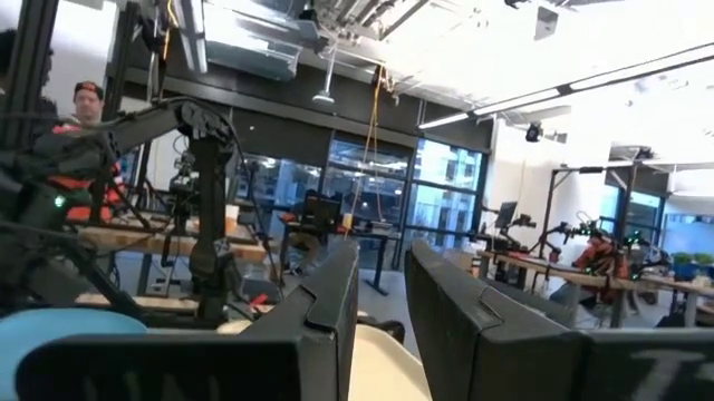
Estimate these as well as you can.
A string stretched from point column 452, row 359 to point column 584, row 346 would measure 0.04 metres.
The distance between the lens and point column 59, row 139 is 0.44 metres.
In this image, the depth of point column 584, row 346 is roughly 0.04 metres.
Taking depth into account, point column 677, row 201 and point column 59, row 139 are 6.66 metres apart.
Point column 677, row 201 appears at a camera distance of 5.00 metres.
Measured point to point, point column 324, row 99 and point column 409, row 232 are 2.29 metres apart.
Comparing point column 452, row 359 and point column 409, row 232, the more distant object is point column 409, row 232.
